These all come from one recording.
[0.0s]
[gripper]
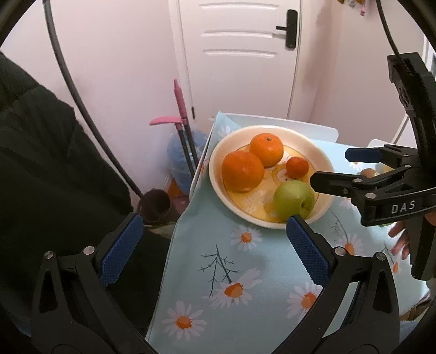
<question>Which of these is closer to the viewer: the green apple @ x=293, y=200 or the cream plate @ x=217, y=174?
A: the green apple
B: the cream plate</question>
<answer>A</answer>
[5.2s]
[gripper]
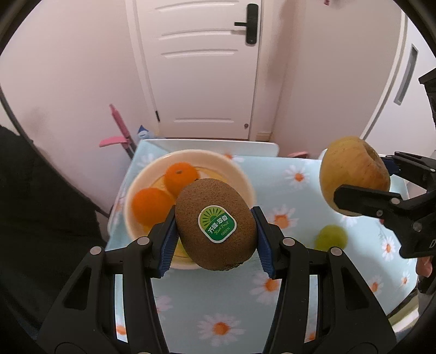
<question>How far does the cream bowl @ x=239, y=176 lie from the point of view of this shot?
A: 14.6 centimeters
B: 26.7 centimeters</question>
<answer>B</answer>
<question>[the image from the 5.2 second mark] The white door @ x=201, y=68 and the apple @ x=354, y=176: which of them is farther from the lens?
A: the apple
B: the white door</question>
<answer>B</answer>
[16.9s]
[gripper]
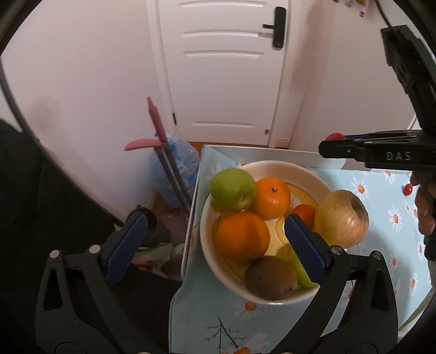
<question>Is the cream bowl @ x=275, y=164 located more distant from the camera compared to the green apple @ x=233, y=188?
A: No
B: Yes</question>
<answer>B</answer>
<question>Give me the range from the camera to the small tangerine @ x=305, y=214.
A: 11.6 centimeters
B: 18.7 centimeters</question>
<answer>B</answer>
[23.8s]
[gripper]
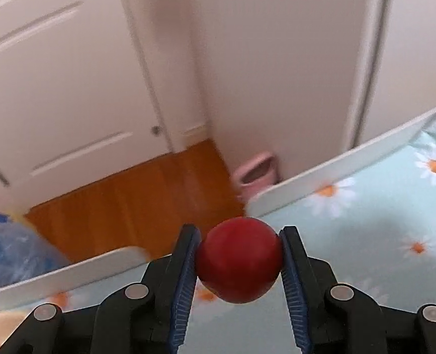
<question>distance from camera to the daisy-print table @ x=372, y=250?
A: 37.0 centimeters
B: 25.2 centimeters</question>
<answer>B</answer>
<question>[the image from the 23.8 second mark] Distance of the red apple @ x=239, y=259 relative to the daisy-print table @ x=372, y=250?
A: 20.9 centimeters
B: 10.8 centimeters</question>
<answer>A</answer>
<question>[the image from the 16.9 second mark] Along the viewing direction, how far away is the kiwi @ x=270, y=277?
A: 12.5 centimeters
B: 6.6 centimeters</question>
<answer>A</answer>
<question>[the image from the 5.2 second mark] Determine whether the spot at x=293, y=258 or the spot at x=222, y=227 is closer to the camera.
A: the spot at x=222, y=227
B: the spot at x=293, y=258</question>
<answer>B</answer>
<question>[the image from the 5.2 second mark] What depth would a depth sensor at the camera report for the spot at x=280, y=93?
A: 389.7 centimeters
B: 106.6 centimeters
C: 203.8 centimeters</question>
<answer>B</answer>
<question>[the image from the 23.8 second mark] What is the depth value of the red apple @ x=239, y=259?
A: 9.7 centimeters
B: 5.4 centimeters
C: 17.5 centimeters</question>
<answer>A</answer>
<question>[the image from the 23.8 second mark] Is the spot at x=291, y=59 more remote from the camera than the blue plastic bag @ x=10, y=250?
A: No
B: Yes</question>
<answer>A</answer>
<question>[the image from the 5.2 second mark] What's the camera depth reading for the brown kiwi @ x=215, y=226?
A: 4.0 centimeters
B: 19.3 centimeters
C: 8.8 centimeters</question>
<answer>C</answer>
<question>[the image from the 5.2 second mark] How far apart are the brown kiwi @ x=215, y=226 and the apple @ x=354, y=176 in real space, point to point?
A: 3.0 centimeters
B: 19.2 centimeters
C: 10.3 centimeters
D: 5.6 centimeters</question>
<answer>C</answer>
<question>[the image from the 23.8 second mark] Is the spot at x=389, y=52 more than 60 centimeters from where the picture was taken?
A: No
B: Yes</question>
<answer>A</answer>
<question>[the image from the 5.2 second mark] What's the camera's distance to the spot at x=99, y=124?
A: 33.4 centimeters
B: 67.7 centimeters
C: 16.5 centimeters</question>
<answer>B</answer>
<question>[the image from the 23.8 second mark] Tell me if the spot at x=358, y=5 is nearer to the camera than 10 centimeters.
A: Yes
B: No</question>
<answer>B</answer>
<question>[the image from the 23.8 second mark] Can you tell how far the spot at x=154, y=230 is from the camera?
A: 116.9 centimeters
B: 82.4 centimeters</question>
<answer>A</answer>
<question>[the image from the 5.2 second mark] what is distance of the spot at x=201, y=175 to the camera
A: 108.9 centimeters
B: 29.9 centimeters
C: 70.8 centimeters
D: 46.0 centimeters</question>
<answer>B</answer>
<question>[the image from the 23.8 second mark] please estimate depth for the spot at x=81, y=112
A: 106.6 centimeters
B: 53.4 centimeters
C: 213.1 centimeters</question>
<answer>A</answer>
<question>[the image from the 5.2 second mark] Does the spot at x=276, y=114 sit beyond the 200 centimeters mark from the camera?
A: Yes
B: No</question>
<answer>B</answer>
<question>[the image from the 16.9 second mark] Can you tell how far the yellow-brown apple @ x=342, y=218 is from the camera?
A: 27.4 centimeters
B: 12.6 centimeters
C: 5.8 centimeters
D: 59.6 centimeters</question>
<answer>B</answer>
